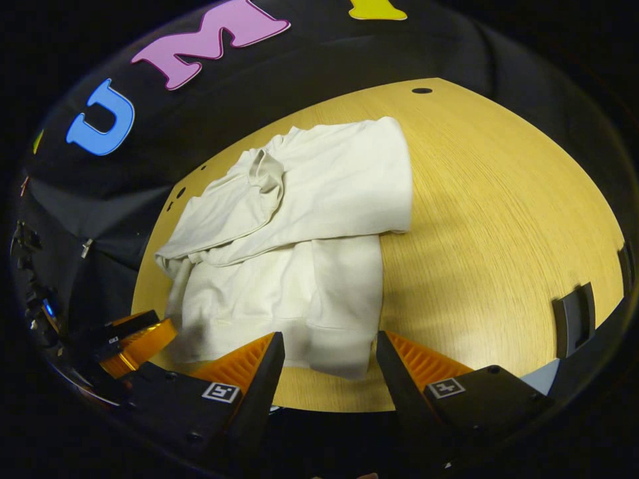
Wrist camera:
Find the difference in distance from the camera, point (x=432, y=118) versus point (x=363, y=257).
The camera's distance to point (x=432, y=118) is greater than its distance to point (x=363, y=257) by 0.092 meters.

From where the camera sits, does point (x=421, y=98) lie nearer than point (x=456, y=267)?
no

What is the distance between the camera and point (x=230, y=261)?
Point (x=230, y=261) is at a depth of 0.305 meters.

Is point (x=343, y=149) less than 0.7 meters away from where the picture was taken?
yes

